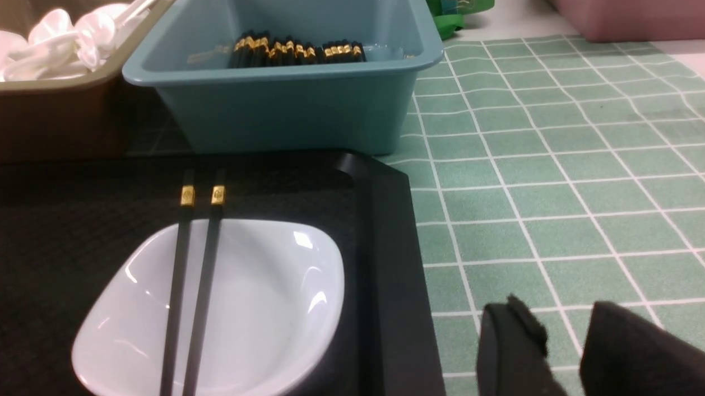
Can you tell how far pixel column 294, row 139 is from the camera?
41.2 cm.
Can you tell how far pixel column 362, row 237 is from the camera?
34.3 cm.
Can you tell how far pixel column 69, row 181 is from the camera?
40.9 cm.
Can you tell how far pixel column 136, row 172 is from the camera?
40.8 cm.
Can you tell how far pixel column 639, row 371 is from the camera?
8.2 cm.
Can you tell how far pixel column 630, row 70 is from the camera?
53.2 cm.
Quick sanity check: pixel column 107, row 135 more than 20 cm out from the camera? Return a boolean.
True
distance pixel column 136, row 172 and pixel column 294, row 139
12.7 cm.
